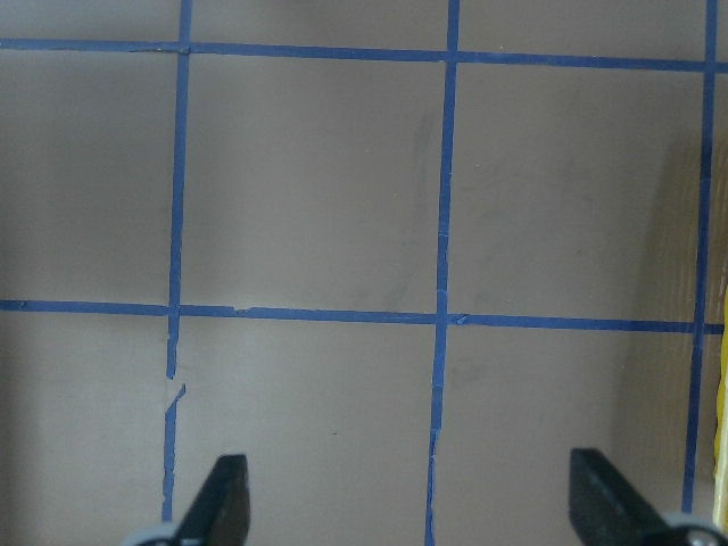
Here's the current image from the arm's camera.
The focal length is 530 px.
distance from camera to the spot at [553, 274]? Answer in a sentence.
The spot at [553, 274] is at a depth of 481 mm.
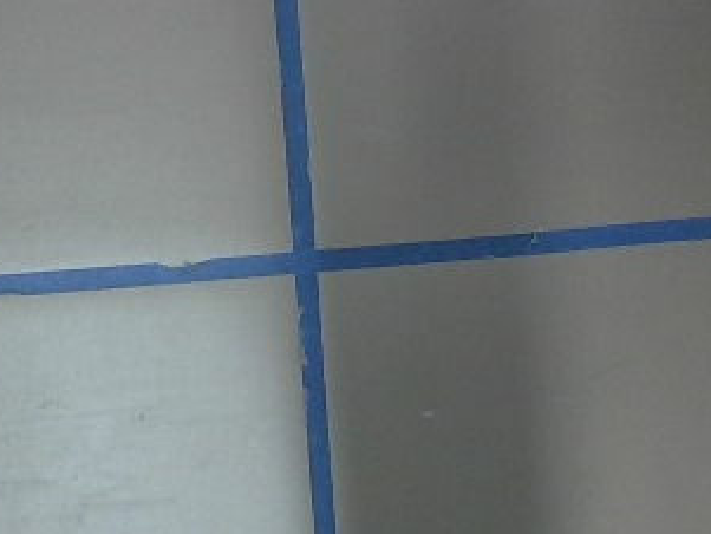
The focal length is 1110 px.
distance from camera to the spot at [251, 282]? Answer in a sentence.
The spot at [251, 282] is at a depth of 483 mm.
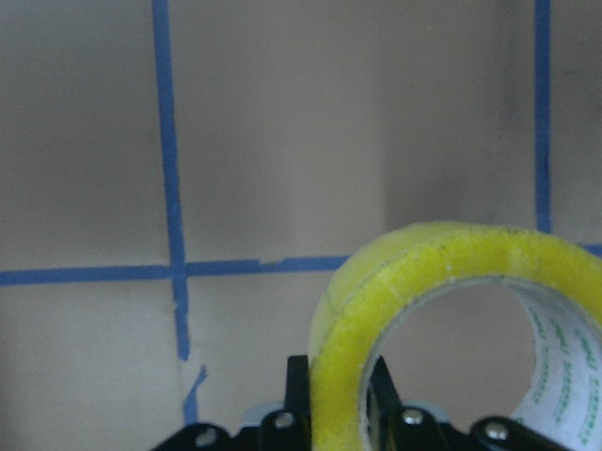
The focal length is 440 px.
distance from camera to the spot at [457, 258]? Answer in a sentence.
The spot at [457, 258] is at a depth of 129 mm.
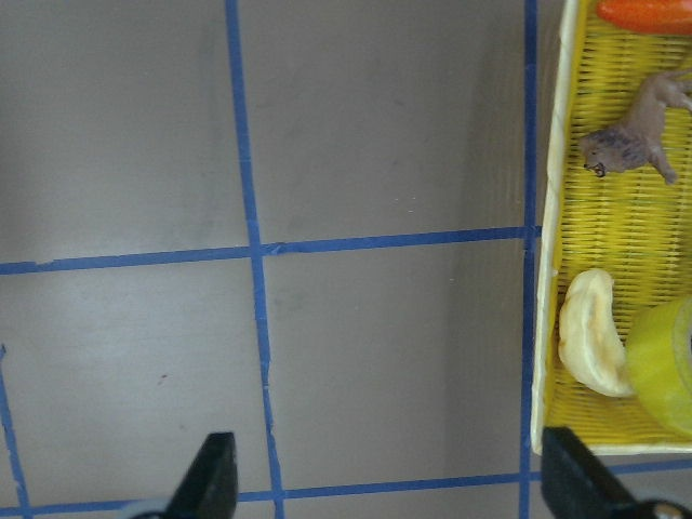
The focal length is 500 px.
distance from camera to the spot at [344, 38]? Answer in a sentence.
The spot at [344, 38] is at a depth of 398 mm.
